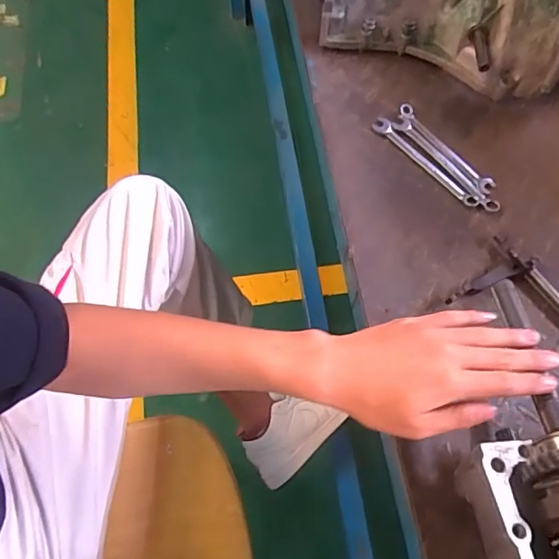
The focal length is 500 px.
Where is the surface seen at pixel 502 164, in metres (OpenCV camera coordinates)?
(0.271, -0.140, 0.611)

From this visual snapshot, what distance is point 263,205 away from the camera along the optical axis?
1.581 meters

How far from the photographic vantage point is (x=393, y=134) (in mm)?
620

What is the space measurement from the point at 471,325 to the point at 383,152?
286 mm

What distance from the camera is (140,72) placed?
1650 millimetres

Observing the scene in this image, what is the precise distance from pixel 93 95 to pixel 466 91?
1.279 m

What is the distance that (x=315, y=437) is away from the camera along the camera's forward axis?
802 millimetres

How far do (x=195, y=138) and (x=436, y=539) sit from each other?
1.463 m

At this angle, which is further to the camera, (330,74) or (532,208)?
(330,74)

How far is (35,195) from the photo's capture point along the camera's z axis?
1.563 m

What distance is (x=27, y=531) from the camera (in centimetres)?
48.3

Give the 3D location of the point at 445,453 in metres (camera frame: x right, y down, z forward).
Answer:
(0.150, 0.158, 0.454)

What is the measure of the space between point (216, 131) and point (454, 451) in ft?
4.566

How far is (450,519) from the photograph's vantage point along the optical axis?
425mm

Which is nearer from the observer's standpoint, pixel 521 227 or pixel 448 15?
pixel 521 227

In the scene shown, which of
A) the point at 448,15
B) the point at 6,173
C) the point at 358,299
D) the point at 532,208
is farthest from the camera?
the point at 6,173

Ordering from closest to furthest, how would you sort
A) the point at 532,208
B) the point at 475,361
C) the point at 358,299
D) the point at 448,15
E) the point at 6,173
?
the point at 475,361, the point at 358,299, the point at 532,208, the point at 448,15, the point at 6,173

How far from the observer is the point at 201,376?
405mm

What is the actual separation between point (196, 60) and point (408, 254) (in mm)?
1328

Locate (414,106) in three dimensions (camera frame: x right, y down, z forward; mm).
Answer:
(172, -222, 642)

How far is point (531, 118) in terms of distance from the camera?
0.644 m

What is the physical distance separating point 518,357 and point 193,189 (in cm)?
136.7

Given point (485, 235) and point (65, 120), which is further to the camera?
point (65, 120)
